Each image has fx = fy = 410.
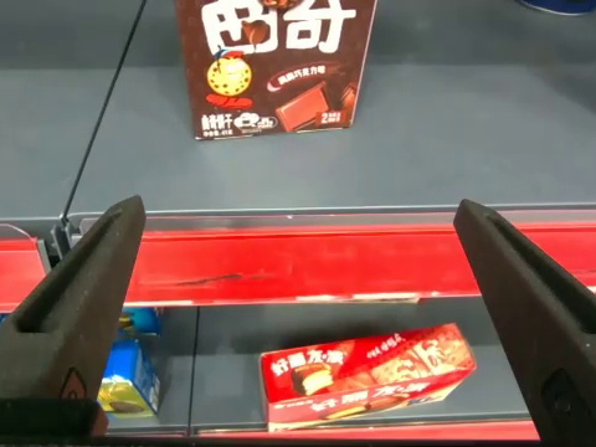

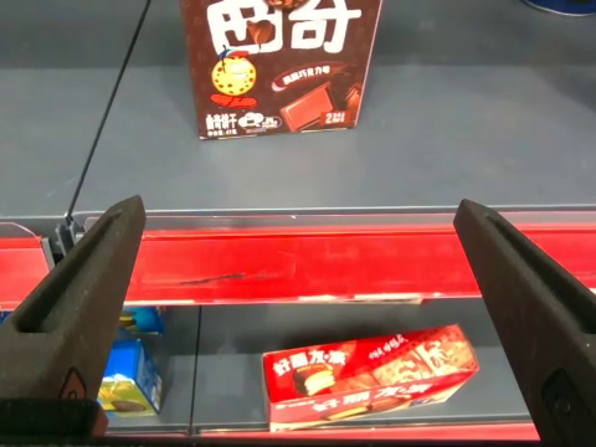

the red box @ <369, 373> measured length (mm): 245
